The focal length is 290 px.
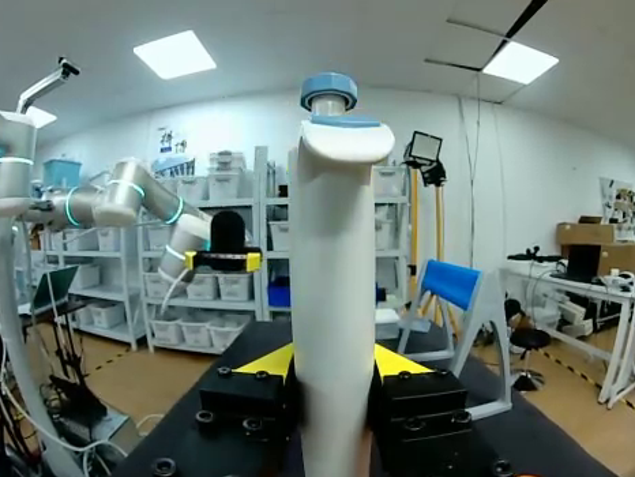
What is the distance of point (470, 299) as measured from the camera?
0.39m

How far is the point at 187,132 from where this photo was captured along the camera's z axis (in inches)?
110.82

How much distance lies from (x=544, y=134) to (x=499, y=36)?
1.83m

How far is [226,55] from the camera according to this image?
2044mm

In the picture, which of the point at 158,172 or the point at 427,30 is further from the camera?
the point at 158,172

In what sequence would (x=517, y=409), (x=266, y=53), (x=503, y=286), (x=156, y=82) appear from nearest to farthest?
(x=517, y=409) < (x=266, y=53) < (x=156, y=82) < (x=503, y=286)

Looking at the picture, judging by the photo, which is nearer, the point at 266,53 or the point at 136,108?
the point at 266,53

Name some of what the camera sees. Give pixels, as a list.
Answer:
- pipette (333, 278)

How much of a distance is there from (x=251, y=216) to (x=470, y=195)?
2.20m

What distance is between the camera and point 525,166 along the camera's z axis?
261.9 centimetres

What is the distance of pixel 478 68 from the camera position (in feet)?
6.70

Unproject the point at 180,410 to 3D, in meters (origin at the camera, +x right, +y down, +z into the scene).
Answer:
(-0.267, 0.324, 0.431)

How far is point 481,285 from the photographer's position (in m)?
0.37

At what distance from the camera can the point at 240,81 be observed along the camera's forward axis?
2.52 m

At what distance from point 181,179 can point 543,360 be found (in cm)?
352.9

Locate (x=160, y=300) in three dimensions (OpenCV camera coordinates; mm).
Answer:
(-1434, 550, 2287)

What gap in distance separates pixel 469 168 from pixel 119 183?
9.780 ft

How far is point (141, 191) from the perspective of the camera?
70.4cm
